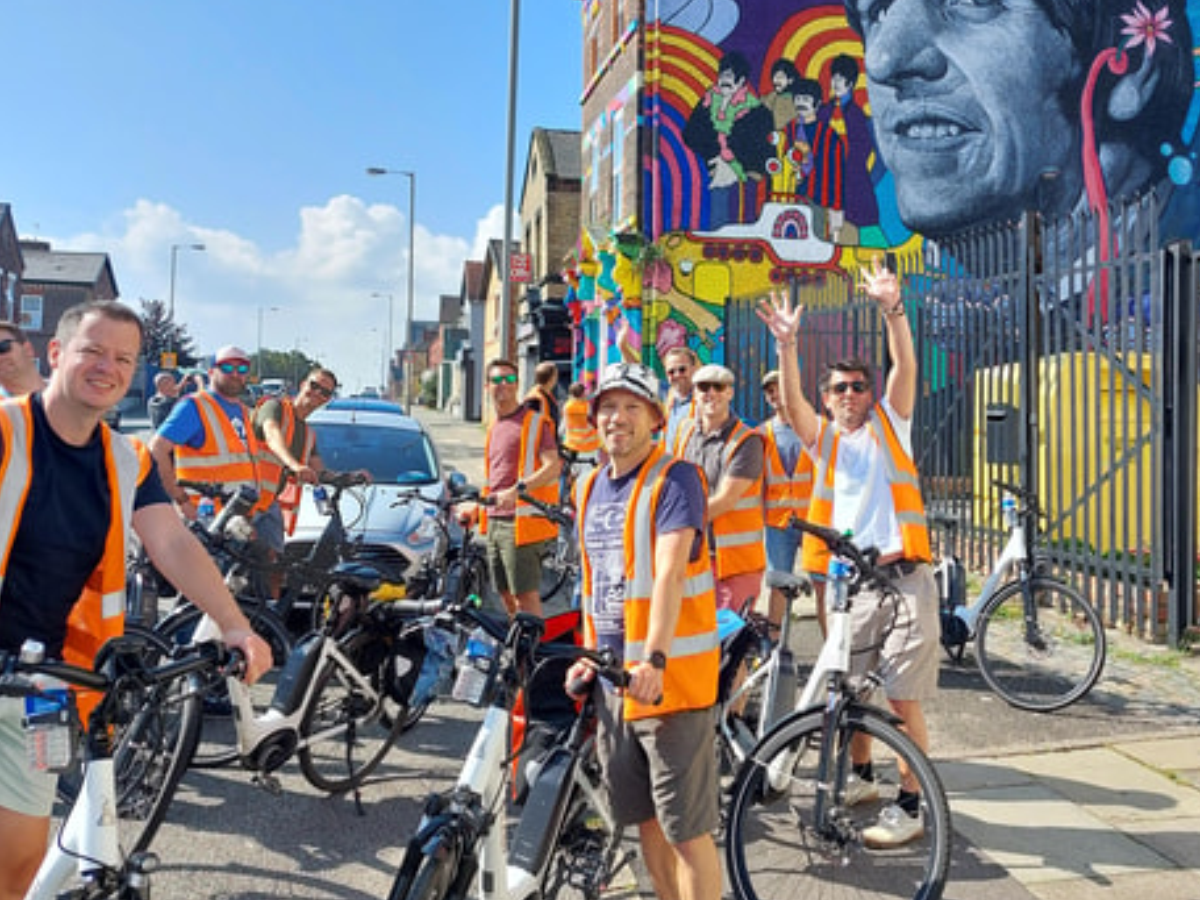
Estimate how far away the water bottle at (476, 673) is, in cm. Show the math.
Endpoints: (482, 632), (466, 703)
Real size ≈ 20.4 cm
Size in the image = √((482 − 466)² + (703 − 632)²) = 73 px
Focal length ≈ 1140 px
Depth = focal length × real size ÷ size in the image = 1140 × 20.4 ÷ 73 = 318.6 cm
